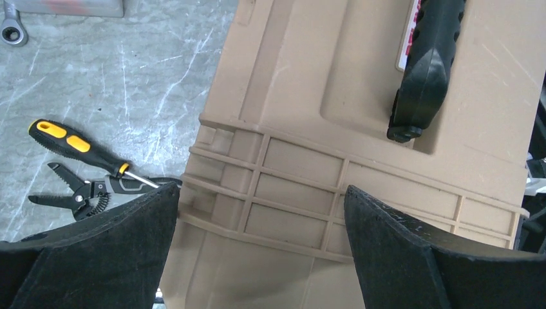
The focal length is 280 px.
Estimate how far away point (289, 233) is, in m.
0.149
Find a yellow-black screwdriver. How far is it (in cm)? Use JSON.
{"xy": [77, 145], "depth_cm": 29.6}
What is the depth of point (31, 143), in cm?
30.6
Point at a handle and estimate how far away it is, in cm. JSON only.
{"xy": [425, 64], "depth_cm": 14.6}
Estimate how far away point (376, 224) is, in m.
0.103
